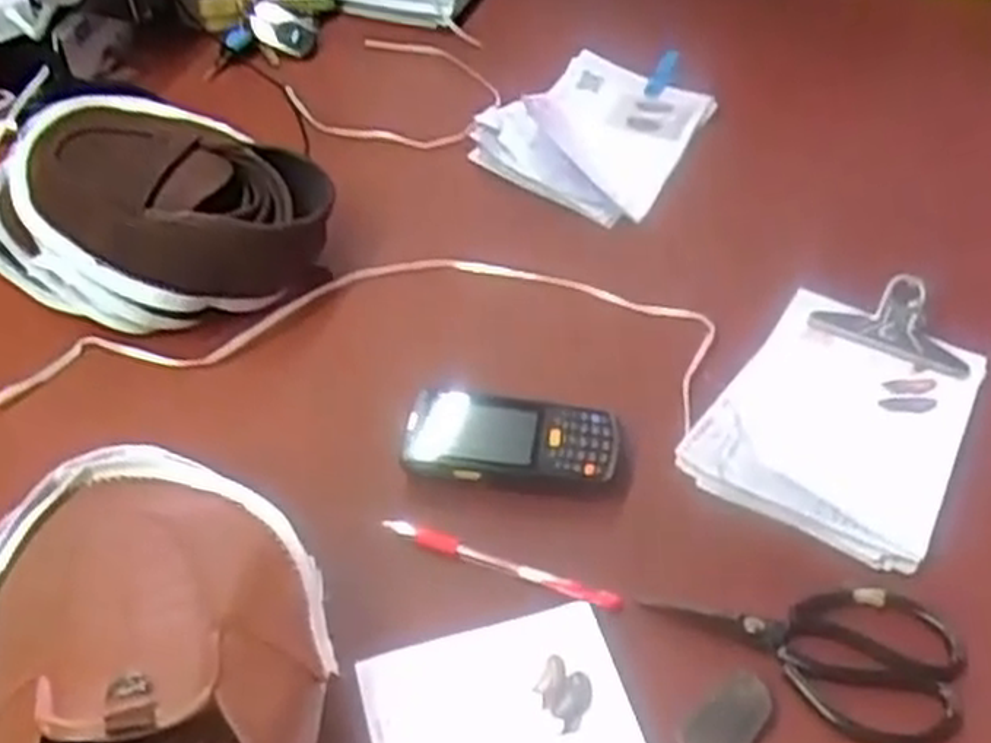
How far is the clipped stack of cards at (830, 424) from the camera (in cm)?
78.2
